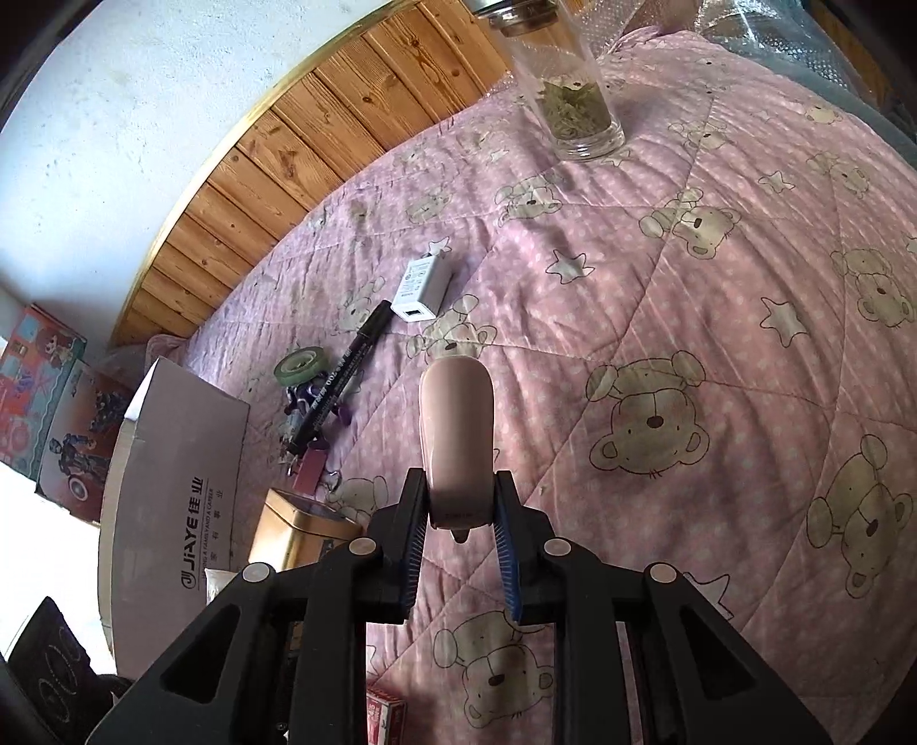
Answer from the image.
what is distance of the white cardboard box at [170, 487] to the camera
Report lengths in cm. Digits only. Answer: 22.3
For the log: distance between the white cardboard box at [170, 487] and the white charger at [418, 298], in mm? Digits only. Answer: 268
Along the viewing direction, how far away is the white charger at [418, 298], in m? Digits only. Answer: 0.224
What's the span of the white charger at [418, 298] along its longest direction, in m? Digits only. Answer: 0.050
